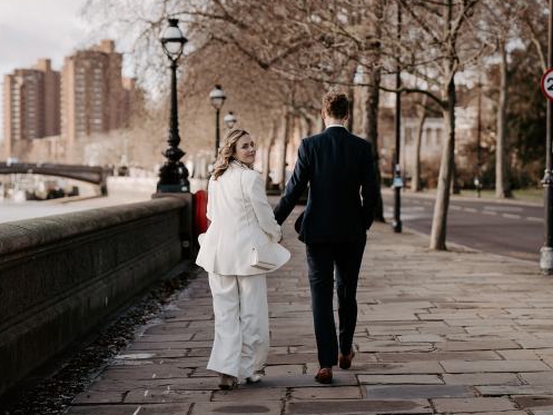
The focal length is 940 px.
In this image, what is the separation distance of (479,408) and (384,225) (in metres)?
23.2

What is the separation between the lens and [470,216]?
112ft

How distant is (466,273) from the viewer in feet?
45.0

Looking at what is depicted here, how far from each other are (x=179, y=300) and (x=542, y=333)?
4.37 m

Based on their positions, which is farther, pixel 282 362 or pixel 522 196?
pixel 522 196

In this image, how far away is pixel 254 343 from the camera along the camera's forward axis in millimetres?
6119

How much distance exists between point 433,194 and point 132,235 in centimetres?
5889

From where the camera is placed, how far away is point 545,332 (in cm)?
814

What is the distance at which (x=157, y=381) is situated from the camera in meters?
6.36

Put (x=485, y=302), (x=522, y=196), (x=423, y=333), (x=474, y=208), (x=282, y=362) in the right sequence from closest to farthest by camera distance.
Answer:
(x=282, y=362) → (x=423, y=333) → (x=485, y=302) → (x=474, y=208) → (x=522, y=196)

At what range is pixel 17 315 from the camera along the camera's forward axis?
6.22 meters

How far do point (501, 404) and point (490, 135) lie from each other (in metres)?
75.1

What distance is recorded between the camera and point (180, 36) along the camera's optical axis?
1725cm

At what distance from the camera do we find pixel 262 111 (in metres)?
58.4

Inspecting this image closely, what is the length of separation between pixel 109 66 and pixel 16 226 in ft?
72.2

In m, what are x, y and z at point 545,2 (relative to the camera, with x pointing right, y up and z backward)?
(11.32, 8.60, -39.53)

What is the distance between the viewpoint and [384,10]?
18067 millimetres

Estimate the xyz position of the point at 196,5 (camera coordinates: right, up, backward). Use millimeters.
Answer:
(-2307, 5834, -27244)

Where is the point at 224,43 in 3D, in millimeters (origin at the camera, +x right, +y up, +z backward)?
(-1518, 4750, -27450)

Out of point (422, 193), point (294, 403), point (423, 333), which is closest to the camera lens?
point (294, 403)

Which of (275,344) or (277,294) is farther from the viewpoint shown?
(277,294)

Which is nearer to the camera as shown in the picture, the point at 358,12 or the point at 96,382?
the point at 96,382

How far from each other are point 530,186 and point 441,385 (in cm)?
7342
